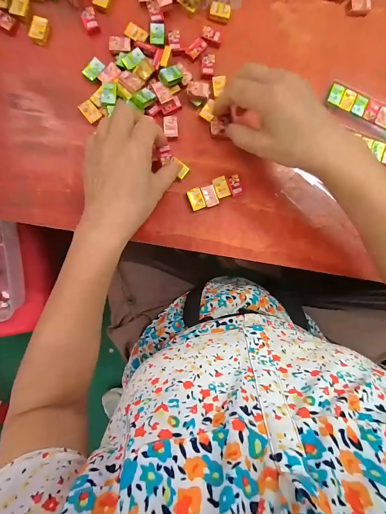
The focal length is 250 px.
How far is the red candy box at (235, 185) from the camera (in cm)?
31.3
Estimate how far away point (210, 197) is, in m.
0.31
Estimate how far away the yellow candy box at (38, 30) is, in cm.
29.2
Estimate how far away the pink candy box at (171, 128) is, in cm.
30.5
